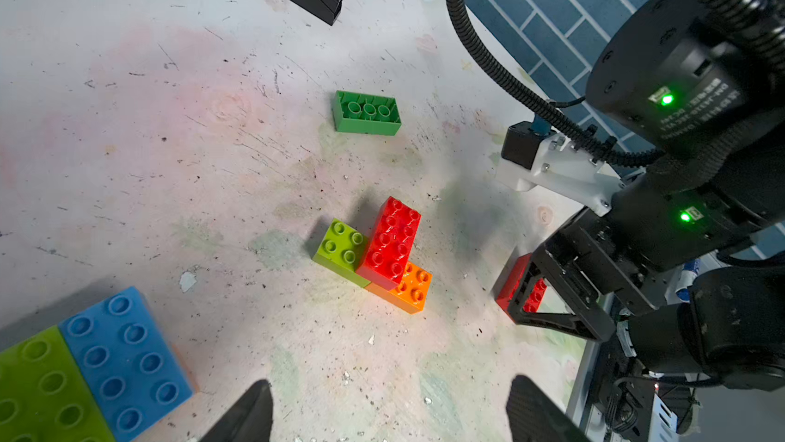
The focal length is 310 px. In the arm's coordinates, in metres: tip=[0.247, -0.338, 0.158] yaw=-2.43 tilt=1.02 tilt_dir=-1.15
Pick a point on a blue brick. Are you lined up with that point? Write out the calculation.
Blue brick: pixel (120, 364)
Going straight down, the gripper lands at: (301, 380)
Offset right in the picture: about -0.096 m
Offset up in the picture: about 0.007 m
Picture right, in the arm's axes = (cos(yaw), sin(yaw)) = (cos(-2.43), sin(-2.43)) = (-0.757, -0.653)
Picture up, in the arm's axes = (-sin(yaw), cos(yaw)) = (0.653, -0.757)
Move = offset right * picture right + offset up * picture up = -0.096 * (-0.757, -0.653) + 0.007 * (0.653, -0.757) = (0.077, 0.057) m
Target = tip + move = (0.247, -0.338) + (0.077, 0.057) = (0.324, -0.281) m
Distance to move = sqrt(0.077^2 + 0.057^2) = 0.096 m
Lined up (within 0.02 m)? 0.096 >= 0.02, so no
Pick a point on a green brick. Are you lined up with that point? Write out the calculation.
Green brick: pixel (367, 113)
Going straight down, the gripper lands at: (301, 380)
Offset right in the picture: about 0.030 m
Offset up in the picture: about 0.213 m
Picture right, in the arm's axes = (cos(yaw), sin(yaw)) = (cos(-2.43), sin(-2.43)) = (-0.757, -0.653)
Picture up, in the arm's axes = (-sin(yaw), cos(yaw)) = (0.653, -0.757)
Move = offset right * picture right + offset up * picture up = 0.030 * (-0.757, -0.653) + 0.213 * (0.653, -0.757) = (0.116, -0.181) m
Target = tip + move = (0.247, -0.338) + (0.116, -0.181) = (0.363, -0.519) m
Distance to move = sqrt(0.116^2 + (-0.181)^2) = 0.215 m
Lined up (within 0.02 m)? 0.215 >= 0.02, so no
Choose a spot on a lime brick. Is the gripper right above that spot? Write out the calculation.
Lime brick: pixel (341, 243)
Going straight down, the gripper lands at: (301, 380)
Offset right in the picture: about 0.015 m
Offset up in the picture: about 0.088 m
Picture right, in the arm's axes = (cos(yaw), sin(yaw)) = (cos(-2.43), sin(-2.43)) = (-0.757, -0.653)
Picture up, in the arm's axes = (-sin(yaw), cos(yaw)) = (0.653, -0.757)
Move = offset right * picture right + offset up * picture up = 0.015 * (-0.757, -0.653) + 0.088 * (0.653, -0.757) = (0.046, -0.076) m
Target = tip + move = (0.247, -0.338) + (0.046, -0.076) = (0.293, -0.414) m
Distance to move = sqrt(0.046^2 + (-0.076)^2) = 0.089 m
Lined up (within 0.02 m)? 0.089 >= 0.02, so no
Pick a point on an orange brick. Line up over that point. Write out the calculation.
Orange brick: pixel (408, 290)
Going straight down, the gripper lands at: (301, 380)
Offset right in the picture: about 0.072 m
Offset up in the picture: about 0.059 m
Picture right, in the arm's axes = (cos(yaw), sin(yaw)) = (cos(-2.43), sin(-2.43)) = (-0.757, -0.653)
Picture up, in the arm's axes = (-sin(yaw), cos(yaw)) = (0.653, -0.757)
Move = offset right * picture right + offset up * picture up = 0.072 * (-0.757, -0.653) + 0.059 * (0.653, -0.757) = (-0.016, -0.092) m
Target = tip + move = (0.247, -0.338) + (-0.016, -0.092) = (0.231, -0.430) m
Distance to move = sqrt((-0.016)^2 + (-0.092)^2) = 0.093 m
Lined up before the move (within 0.02 m)? 0.093 >= 0.02, so no
